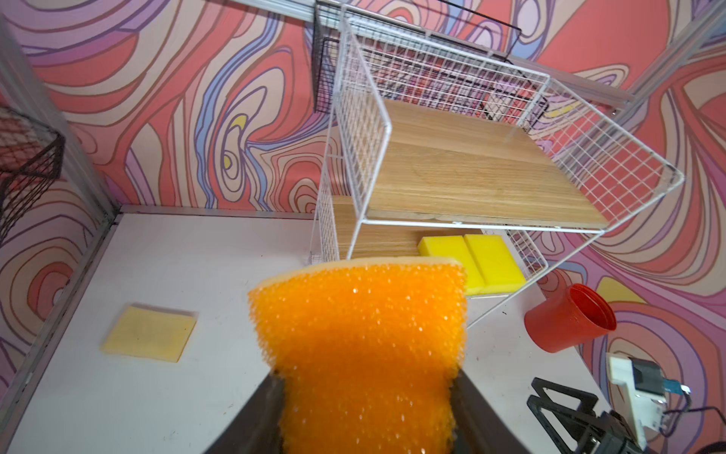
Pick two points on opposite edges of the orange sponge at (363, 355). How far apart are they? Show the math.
Physical span ≈ 6.1 cm
Edges: (265, 355), (463, 355)
Apparent span = 463 − 265 = 198 px
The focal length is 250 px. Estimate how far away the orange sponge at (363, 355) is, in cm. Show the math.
Distance = focal length × physical span / apparent span = 250 × 6.1 / 198 = 7.7 cm
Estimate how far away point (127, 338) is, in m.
0.437
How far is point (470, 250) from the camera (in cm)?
39.7
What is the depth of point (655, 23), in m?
0.524
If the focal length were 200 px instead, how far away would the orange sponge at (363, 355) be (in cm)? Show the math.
Distance = focal length × physical span / apparent span = 200 × 6.1 / 198 = 6.2 cm
